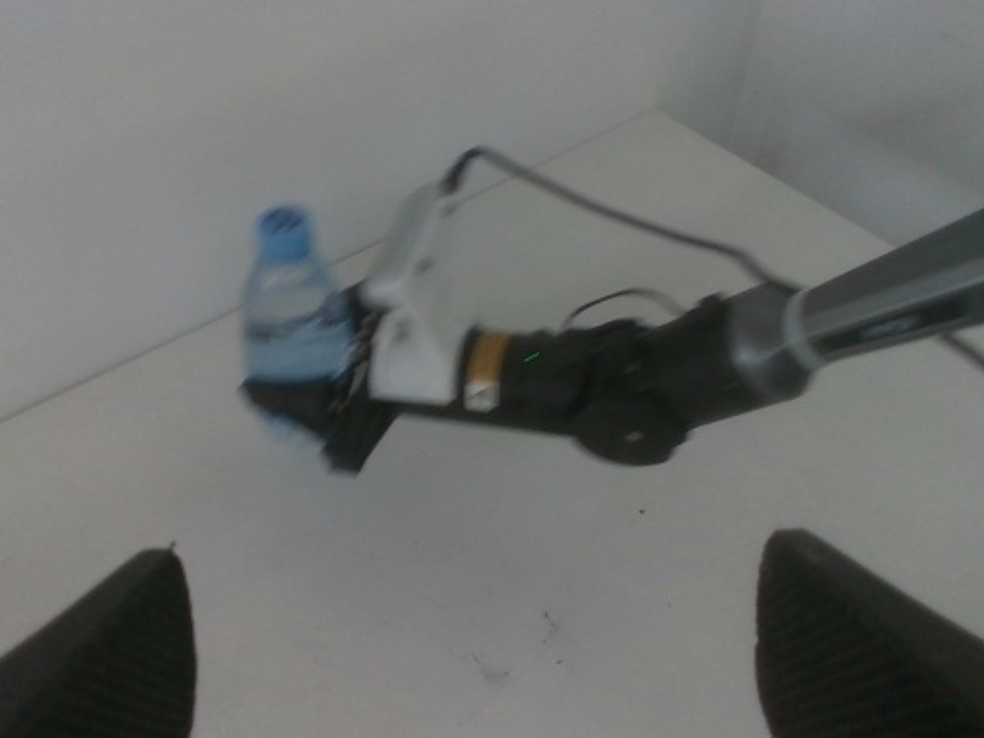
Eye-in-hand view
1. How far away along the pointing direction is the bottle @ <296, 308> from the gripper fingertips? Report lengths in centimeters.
approx. 42.4 cm
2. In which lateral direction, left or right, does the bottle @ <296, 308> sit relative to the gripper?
left
